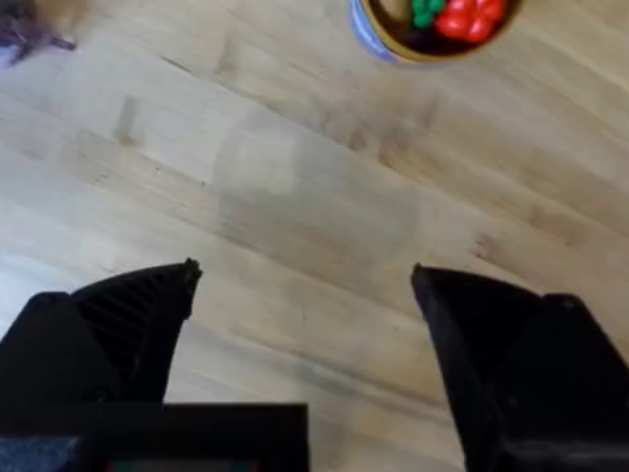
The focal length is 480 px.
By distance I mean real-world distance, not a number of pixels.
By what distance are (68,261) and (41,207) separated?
2.27 inches

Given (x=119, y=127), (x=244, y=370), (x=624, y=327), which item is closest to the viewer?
(x=119, y=127)

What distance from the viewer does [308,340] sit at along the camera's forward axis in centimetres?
52.0

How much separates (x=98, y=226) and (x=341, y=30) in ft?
0.985

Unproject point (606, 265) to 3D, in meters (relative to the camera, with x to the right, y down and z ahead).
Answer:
(0.330, 0.033, 0.553)

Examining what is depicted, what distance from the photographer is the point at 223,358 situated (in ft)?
1.678

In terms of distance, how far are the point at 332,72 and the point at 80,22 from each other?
232 mm

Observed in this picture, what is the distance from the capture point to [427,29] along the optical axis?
0.378m

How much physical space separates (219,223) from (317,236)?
10.1 centimetres

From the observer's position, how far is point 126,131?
1.460 feet

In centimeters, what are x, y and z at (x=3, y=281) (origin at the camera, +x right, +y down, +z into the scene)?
(-30.4, 4.4, 46.1)

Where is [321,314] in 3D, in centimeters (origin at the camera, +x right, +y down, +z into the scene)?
(0.7, 8.3, 51.5)

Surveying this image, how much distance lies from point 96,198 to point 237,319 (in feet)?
0.607

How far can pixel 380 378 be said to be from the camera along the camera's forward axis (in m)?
0.543

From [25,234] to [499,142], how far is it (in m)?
0.483

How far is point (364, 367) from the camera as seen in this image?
53.7cm

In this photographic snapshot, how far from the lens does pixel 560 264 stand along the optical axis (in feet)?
1.784

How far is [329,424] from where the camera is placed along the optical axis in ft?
1.793

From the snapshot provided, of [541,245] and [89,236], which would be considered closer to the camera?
[89,236]

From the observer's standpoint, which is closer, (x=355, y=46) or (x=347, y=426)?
(x=355, y=46)

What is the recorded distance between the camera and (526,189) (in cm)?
51.9

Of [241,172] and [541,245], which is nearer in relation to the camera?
[241,172]

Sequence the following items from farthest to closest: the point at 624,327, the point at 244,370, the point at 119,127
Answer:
the point at 624,327 → the point at 244,370 → the point at 119,127
